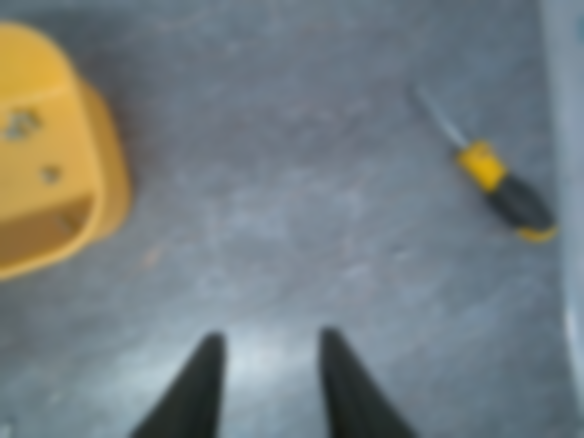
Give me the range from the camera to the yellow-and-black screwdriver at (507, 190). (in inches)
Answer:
9.9 in, roughly.
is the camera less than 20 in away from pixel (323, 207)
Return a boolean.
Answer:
True
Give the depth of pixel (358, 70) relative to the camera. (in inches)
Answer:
Estimated at 10.1 in.
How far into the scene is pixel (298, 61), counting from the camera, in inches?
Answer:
About 9.7 in from the camera.
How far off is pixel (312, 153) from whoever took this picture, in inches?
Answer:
9.9 in from the camera.
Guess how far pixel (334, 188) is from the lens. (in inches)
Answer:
It's roughly 10.0 in from the lens.
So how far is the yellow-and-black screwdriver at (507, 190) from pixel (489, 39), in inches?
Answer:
They're about 6.1 in apart.
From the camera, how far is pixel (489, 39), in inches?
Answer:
10.8 in.
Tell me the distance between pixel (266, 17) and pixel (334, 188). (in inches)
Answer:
Estimated: 6.9 in.
